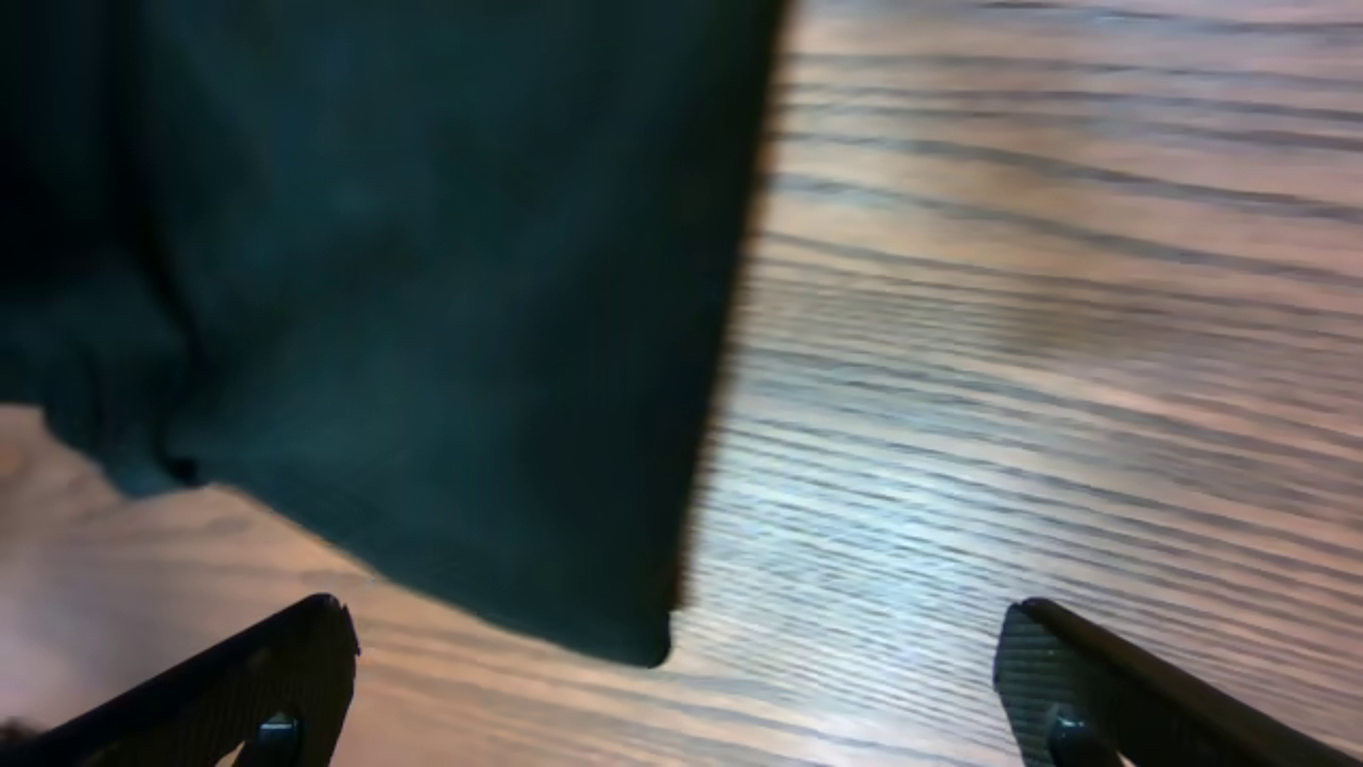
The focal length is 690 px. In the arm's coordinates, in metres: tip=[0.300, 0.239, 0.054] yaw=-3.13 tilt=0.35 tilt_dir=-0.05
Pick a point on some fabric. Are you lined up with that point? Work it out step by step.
Fabric: at (371, 211)
Going straight down, the gripper lands at: (773, 436)
Gap right in the image ≈ -0.099 m
Gap up in the image ≈ 0.042 m
Image right, in the arm's axes = (cos(yaw), sin(yaw)) = (cos(-3.13), sin(-3.13)) = (-1.000, -0.012)
Image up, in the arm's axes = (-sin(yaw), cos(yaw)) = (0.012, -1.000)
Move = gap right * image right + gap up * image up = -0.099 * (-1.000, -0.012) + 0.042 * (0.012, -1.000) = (0.100, -0.041) m
Goal = tip + move = (0.300, 0.239) + (0.100, -0.041) = (0.400, 0.198) m
Length of the move = sqrt(0.100^2 + (-0.041)^2) = 0.108 m
Lined up (within 0.02 m)? 0.108 >= 0.02, so no
